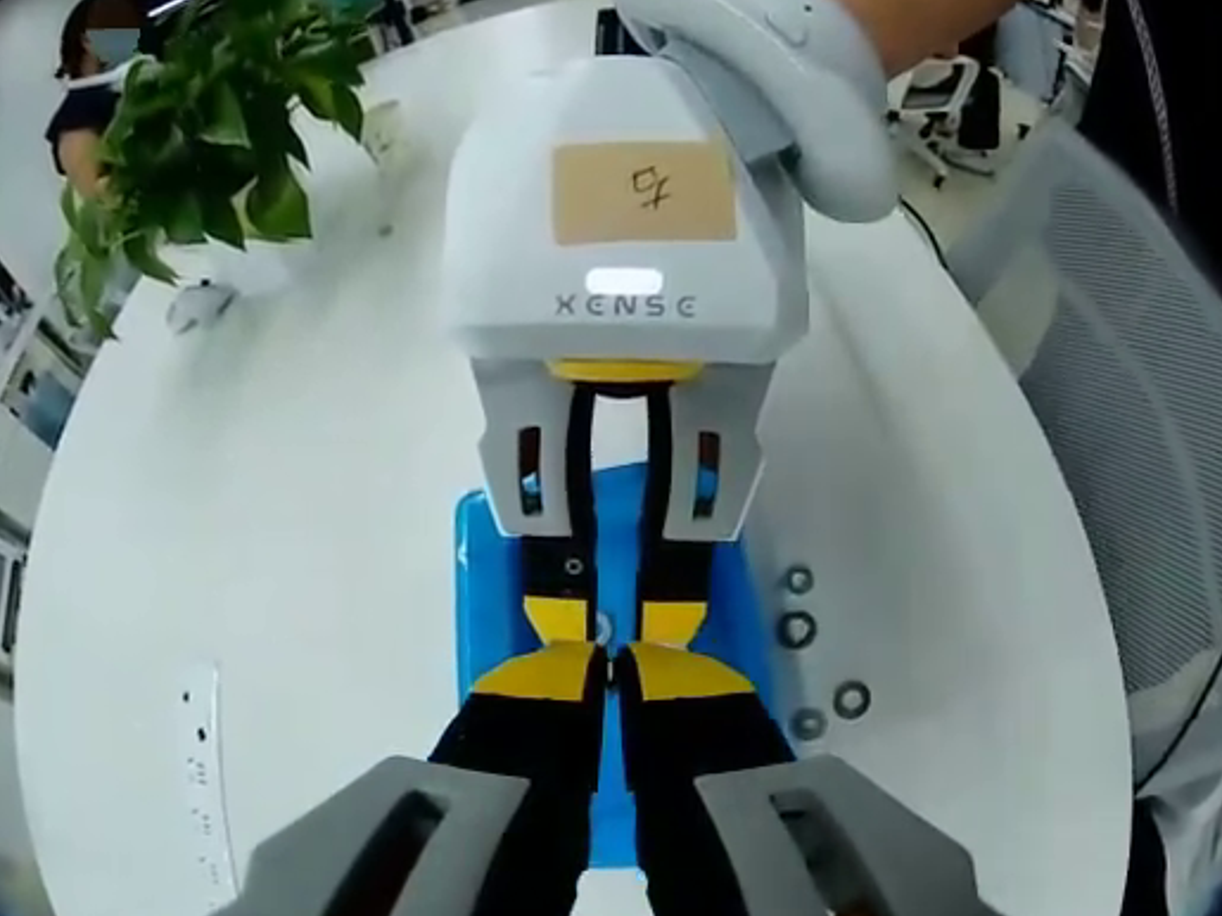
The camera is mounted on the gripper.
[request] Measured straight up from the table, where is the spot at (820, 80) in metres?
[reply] The spot at (820, 80) is 0.221m above the table.
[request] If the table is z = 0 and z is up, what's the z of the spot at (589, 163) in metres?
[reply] Relative to the table, the height of the spot at (589, 163) is 0.212m.
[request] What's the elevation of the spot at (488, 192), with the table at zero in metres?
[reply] Relative to the table, the height of the spot at (488, 192) is 0.210m.
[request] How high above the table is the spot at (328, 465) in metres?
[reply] The spot at (328, 465) is 0.000m above the table.
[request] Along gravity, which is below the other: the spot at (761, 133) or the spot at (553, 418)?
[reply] Of the spot at (761, 133) and the spot at (553, 418), the spot at (553, 418) is lower.
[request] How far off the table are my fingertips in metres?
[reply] The tool tip's height over the table is 0.119m.
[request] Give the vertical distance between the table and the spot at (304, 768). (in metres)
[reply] Measured up from the table, the spot at (304, 768) is at 0.000m.
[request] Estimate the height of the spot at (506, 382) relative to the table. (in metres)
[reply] The spot at (506, 382) is 0.141m above the table.
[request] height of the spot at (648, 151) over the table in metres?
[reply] The spot at (648, 151) is 0.212m above the table.
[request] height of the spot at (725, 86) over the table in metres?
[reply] Relative to the table, the height of the spot at (725, 86) is 0.216m.
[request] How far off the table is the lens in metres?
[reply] The camera is 0.247m above the table.
